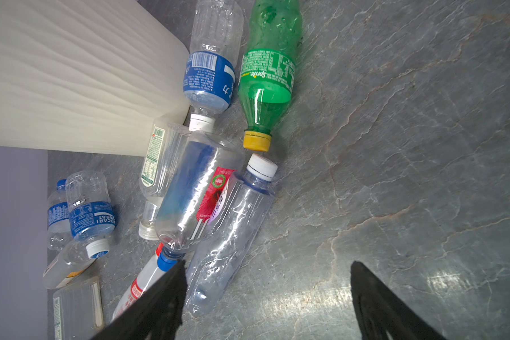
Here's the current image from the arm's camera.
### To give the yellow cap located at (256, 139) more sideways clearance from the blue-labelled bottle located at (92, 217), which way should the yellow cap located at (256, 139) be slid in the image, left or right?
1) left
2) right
2)

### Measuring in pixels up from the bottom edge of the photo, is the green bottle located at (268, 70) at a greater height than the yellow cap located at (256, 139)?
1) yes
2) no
1)

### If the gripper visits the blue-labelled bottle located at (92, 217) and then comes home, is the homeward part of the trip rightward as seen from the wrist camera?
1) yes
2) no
1)

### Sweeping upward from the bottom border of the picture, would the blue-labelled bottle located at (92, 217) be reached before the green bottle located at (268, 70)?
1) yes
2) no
1)

